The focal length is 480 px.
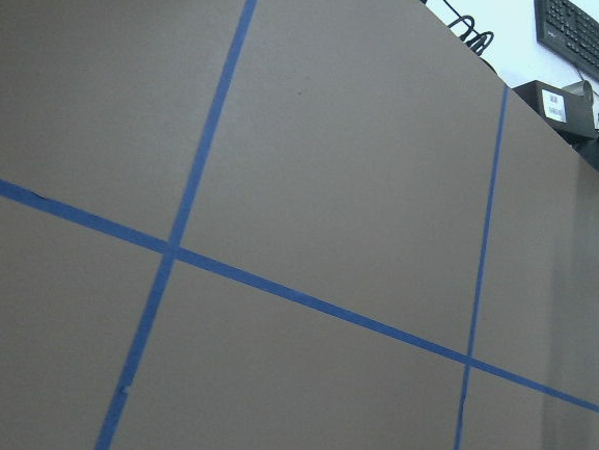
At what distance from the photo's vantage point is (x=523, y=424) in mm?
632

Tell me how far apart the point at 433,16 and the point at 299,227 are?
1.158 feet

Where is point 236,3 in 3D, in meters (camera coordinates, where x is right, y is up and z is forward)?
(-0.056, 0.195, 0.427)

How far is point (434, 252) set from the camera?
1.828 feet

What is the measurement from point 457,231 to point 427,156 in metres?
0.100

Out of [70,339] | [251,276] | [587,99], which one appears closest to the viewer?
[70,339]

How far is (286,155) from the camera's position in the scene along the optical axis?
1.449 feet

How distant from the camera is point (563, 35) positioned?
105.2 centimetres

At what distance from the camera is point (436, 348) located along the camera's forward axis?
54.1cm

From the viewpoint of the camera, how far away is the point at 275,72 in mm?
445

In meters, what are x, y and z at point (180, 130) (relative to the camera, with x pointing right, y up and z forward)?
(-0.094, 0.075, 0.380)

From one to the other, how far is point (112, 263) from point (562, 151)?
72.8 centimetres

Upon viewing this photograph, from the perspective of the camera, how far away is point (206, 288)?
0.378 m

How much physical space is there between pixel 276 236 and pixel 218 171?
7.6cm

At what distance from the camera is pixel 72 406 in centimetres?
31.1

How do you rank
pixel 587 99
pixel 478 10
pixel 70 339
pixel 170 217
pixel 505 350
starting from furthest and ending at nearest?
pixel 587 99 > pixel 478 10 > pixel 505 350 > pixel 170 217 > pixel 70 339

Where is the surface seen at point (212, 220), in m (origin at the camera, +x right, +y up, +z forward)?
(-0.070, 0.003, 0.388)

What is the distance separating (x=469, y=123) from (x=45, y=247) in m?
0.522

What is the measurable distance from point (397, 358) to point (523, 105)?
45.1 cm

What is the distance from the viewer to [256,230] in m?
0.414

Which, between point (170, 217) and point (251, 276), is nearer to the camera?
point (170, 217)

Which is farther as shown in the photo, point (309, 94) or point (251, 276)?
point (309, 94)

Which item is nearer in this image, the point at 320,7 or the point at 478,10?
the point at 320,7
